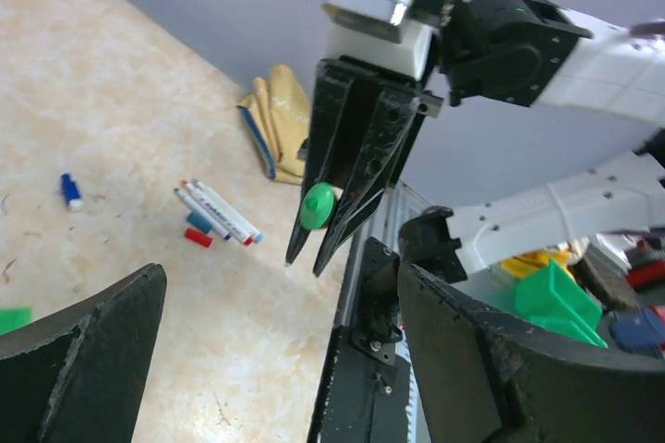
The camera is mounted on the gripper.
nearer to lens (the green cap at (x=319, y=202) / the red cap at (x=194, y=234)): the green cap
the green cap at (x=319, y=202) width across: 0.018 m
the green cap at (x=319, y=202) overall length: 0.030 m
